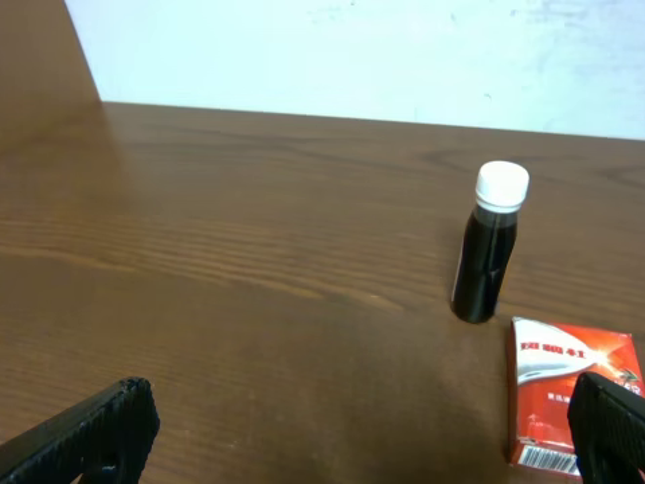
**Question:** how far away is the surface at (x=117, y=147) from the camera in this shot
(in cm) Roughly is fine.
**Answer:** 57 centimeters

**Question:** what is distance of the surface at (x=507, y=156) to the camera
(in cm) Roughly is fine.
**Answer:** 50 centimeters

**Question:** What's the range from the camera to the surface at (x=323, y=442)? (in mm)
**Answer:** 248 millimeters

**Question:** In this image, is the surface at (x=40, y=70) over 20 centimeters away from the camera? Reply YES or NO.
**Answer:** YES

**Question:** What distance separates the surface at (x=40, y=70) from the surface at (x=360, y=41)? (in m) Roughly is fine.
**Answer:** 0.43 meters

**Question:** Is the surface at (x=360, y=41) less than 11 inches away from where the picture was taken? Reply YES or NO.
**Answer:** NO

